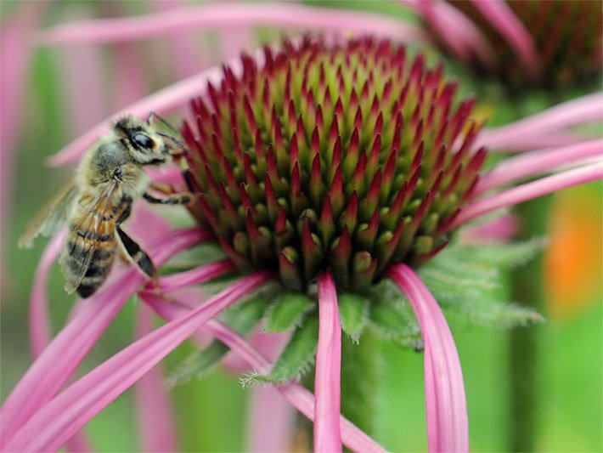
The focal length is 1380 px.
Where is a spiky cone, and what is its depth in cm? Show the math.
Location: (330, 160)
Endpoints: (190, 172), (483, 150)
Size in pixels = √((483 - 190)² + (172 - 150)²) = 294 px
Physical size ≈ 2.8 cm
Distance from the camera = focal length · physical size / size in pixels = 1380 · 2.8 / 294 = 13.1 cm
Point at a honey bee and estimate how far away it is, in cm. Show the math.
Location: (107, 202)
Endpoints: (64, 287), (158, 116)
Size in pixels = √((158 - 64)² + (287 - 116)²) = 195 px
Physical size ≈ 1.9 cm
Distance from the camera = focal length · physical size / size in pixels = 1380 · 1.9 / 195 = 13.4 cm
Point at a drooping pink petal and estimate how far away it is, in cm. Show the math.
Location: (118, 374)
Endpoints: (8, 450), (263, 272)
Size in pixels = √((263 - 8)² + (450 - 272)²) = 311 px
Physical size ≈ 2.6 cm
Distance from the camera = focal length · physical size / size in pixels = 1380 · 2.6 / 311 = 11.5 cm
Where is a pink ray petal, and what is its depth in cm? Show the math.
Location: (143, 109)
Endpoints: (48, 160), (239, 61)
Size in pixels = √((239 - 48)² + (160 - 61)²) = 215 px
Physical size ≈ 2.3 cm
Distance from the camera = focal length · physical size / size in pixels = 1380 · 2.3 / 215 = 14.8 cm
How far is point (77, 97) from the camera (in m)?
0.200
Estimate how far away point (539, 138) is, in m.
0.154
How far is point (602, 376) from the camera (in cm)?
21.4
